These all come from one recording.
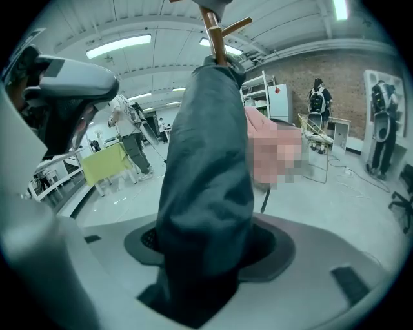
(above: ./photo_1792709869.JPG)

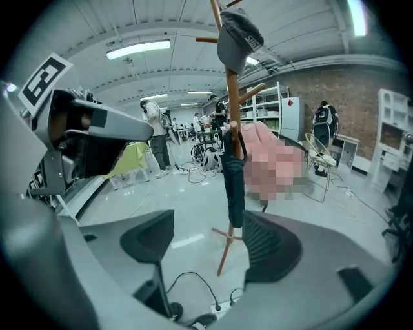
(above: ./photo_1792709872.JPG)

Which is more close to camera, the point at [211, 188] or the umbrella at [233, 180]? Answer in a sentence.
Checking the point at [211, 188] against the umbrella at [233, 180], the one with less depth is the umbrella at [233, 180].
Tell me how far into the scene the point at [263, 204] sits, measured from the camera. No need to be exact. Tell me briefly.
The camera depth at the point at [263, 204] is 3 feet.
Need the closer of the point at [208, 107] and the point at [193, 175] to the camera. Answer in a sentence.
Out of the point at [208, 107] and the point at [193, 175], closest to the camera is the point at [193, 175].
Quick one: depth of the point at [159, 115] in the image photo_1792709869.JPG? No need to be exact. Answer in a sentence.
The photo places the point at [159, 115] in the image photo_1792709869.JPG at a depth of 16 feet.
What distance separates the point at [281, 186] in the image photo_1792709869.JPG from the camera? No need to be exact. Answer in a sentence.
Seen from the camera, the point at [281, 186] in the image photo_1792709869.JPG lies at a depth of 3 feet.
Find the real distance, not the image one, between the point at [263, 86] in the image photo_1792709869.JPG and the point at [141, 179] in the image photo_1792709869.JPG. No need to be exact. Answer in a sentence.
The direct distance between the point at [263, 86] in the image photo_1792709869.JPG and the point at [141, 179] in the image photo_1792709869.JPG works out to 14 feet.
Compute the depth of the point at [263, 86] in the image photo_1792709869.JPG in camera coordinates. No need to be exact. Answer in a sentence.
The camera is separated from the point at [263, 86] in the image photo_1792709869.JPG by 8 feet.
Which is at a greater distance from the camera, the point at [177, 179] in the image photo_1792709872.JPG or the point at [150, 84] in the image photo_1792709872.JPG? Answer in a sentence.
Given the point at [177, 179] in the image photo_1792709872.JPG and the point at [150, 84] in the image photo_1792709872.JPG, the farther one from the lens is the point at [150, 84] in the image photo_1792709872.JPG.
